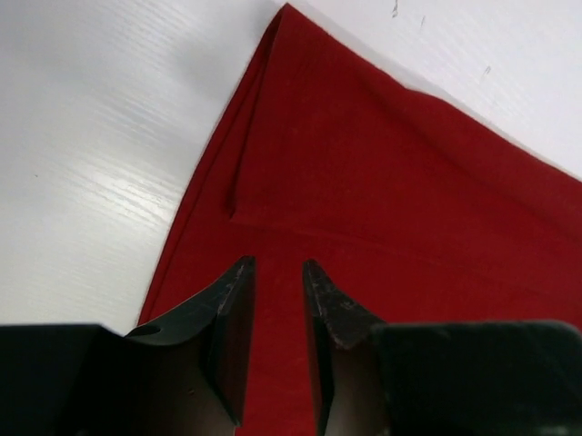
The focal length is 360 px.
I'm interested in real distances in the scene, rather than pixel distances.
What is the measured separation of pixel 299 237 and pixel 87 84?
152mm

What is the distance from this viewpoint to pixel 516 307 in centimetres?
31.2

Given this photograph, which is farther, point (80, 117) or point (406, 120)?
point (406, 120)

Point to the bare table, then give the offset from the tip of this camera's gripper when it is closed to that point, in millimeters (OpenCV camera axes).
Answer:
(91, 136), offset (-107, -65, 48)

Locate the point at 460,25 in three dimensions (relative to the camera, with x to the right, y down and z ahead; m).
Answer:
(0.101, -0.120, 0.213)

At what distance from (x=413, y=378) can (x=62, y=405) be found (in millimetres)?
32

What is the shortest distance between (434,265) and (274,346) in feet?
0.450

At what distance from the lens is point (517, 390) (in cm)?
3.0

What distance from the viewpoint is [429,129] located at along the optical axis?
22.9 cm

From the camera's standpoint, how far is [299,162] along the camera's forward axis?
222 millimetres

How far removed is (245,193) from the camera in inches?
8.68

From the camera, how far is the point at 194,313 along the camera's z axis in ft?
0.284

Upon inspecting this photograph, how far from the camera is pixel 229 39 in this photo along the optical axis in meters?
0.193

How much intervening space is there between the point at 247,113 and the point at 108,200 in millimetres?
99

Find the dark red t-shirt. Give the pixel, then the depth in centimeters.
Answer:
(391, 209), 24.6 centimeters

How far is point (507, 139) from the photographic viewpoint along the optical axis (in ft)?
0.822

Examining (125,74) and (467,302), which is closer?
(125,74)

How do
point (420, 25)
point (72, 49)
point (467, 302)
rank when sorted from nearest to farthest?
point (72, 49), point (420, 25), point (467, 302)

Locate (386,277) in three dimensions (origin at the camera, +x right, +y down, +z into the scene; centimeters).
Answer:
(7.1, 4.1, 26.9)
